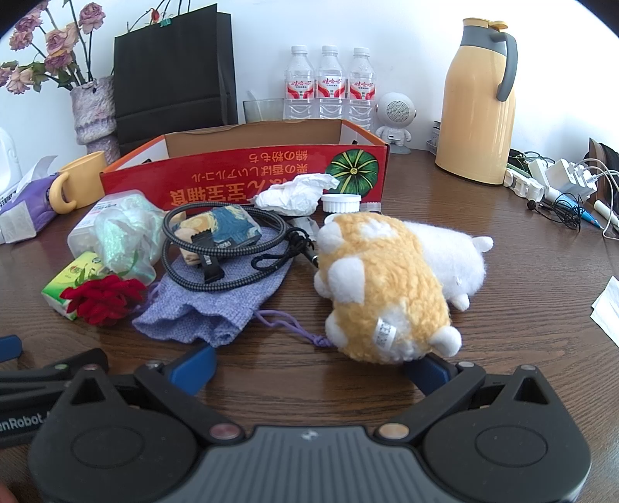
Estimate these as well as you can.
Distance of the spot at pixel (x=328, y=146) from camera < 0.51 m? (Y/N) Y
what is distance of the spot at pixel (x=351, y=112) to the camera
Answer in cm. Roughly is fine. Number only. 52
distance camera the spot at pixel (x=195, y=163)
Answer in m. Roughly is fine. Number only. 0.27
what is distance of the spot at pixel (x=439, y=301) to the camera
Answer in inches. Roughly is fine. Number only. 4
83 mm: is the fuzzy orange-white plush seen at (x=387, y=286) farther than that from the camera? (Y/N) Y
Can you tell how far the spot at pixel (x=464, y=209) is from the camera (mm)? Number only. 328
